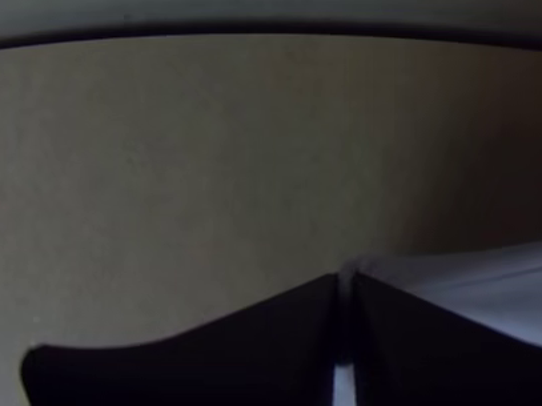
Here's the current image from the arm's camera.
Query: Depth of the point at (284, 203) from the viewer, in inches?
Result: Its depth is about 8.1 inches.
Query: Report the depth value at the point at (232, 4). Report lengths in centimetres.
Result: About 22.8 centimetres.
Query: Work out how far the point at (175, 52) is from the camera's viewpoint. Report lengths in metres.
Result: Estimated at 0.226 metres.
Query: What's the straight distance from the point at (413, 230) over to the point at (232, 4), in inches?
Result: 5.8 inches
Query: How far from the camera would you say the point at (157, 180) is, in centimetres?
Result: That's 21.4 centimetres.
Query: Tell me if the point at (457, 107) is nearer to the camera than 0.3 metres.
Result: Yes
